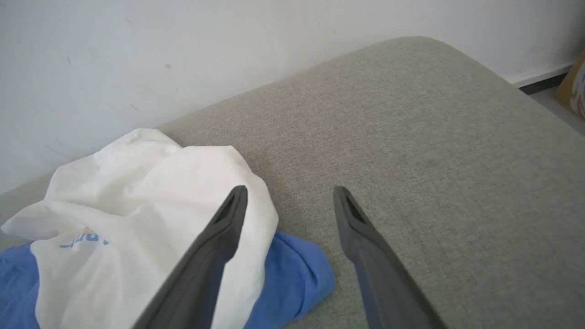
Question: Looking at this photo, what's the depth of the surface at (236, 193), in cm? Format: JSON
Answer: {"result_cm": 9.6}

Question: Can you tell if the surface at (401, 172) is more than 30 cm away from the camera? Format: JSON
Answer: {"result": false}

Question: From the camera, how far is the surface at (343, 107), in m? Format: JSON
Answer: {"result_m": 0.257}

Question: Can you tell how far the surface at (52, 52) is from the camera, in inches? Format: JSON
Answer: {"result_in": 14.6}

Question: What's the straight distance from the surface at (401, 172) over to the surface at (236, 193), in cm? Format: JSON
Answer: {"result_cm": 14.6}

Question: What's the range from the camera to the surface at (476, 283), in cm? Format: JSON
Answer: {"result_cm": 13.0}

